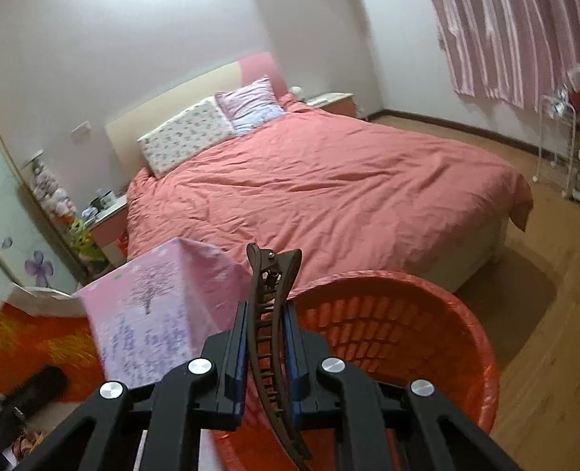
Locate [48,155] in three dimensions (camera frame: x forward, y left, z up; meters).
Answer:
(1.711, 1.974, 0.672)

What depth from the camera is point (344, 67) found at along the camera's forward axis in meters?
2.542

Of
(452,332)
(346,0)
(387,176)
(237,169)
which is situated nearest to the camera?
(452,332)

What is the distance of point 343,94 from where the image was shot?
239.2 cm

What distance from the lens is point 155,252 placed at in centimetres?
52.3

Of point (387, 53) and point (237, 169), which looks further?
point (387, 53)

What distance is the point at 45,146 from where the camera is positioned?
166.9cm

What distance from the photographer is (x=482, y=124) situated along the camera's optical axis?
195.4cm

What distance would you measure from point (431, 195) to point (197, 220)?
2.964 feet

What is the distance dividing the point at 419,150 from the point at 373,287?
94.9 centimetres

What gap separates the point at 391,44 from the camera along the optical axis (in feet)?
7.498

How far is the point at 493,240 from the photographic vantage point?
97.2cm

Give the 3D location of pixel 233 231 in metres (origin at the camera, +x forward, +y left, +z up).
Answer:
(1.017, 0.200, 0.015)

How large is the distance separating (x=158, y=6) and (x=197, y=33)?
43.4cm

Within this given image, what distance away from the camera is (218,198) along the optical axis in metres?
1.304

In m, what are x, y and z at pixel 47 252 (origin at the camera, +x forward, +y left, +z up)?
(1.734, 1.943, -0.138)

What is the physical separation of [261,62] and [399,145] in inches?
63.60

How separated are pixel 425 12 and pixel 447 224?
87.69 inches

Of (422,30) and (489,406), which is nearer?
(489,406)

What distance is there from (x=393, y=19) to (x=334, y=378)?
3.021 meters

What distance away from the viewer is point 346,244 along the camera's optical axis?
771 millimetres

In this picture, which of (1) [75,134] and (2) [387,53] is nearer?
(1) [75,134]

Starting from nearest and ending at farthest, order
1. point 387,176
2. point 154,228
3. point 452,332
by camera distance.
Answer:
1. point 452,332
2. point 387,176
3. point 154,228
